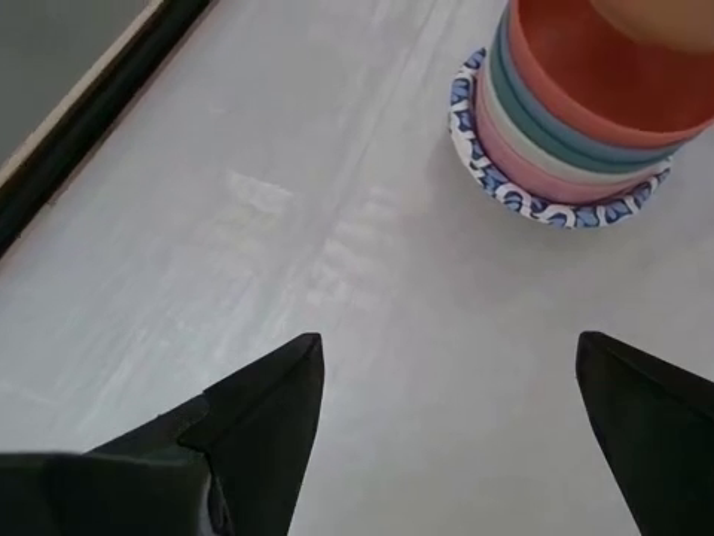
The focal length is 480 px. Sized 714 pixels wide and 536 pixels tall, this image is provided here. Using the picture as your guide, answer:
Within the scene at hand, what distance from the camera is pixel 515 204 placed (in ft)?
1.183

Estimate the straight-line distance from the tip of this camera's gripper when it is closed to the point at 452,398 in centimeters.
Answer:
25.6

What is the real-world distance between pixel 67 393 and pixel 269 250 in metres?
0.165

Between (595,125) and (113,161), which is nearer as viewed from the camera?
(595,125)

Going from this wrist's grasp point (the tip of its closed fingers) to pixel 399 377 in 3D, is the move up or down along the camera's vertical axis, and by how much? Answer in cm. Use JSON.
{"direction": "down", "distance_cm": 6.0}

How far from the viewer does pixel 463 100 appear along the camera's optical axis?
0.386m

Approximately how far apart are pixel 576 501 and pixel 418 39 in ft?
1.429

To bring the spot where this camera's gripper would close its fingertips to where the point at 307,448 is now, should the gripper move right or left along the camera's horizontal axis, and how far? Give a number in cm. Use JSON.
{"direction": "left", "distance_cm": 3.1}

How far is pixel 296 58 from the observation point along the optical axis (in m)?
0.462

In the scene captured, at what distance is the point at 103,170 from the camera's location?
0.404m

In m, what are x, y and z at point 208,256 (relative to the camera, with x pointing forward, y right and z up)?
(0.382, -0.112, 0.008)

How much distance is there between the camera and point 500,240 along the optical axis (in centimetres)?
40.0

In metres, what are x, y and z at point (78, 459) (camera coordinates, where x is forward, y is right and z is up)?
(0.041, -0.023, -0.016)

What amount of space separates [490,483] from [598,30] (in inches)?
11.91

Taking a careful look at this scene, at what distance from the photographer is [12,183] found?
0.377 m

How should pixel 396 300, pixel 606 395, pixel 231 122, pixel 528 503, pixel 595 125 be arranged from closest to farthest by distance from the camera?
pixel 606 395 < pixel 595 125 < pixel 528 503 < pixel 396 300 < pixel 231 122

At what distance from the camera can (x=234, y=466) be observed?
0.066 m

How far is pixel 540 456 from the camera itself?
0.332 meters

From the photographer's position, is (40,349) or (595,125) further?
(40,349)

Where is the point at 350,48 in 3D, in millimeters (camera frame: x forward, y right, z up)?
(472, -5, 213)

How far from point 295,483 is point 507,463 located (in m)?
0.285

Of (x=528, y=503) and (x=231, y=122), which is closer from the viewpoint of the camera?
(x=528, y=503)

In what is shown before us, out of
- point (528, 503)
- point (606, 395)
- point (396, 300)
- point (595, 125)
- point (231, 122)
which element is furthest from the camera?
point (231, 122)

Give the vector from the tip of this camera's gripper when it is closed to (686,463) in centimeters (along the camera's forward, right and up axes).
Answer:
(-4.2, 2.7, -0.9)

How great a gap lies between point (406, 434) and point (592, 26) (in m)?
0.289

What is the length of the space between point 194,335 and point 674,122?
1.140 ft

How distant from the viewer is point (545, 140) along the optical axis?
0.302 meters
